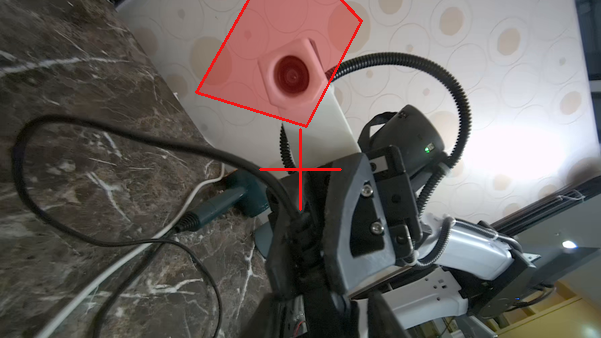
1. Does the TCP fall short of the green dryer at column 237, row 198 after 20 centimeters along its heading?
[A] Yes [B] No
[A] Yes
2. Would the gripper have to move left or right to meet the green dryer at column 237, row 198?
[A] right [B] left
[B] left
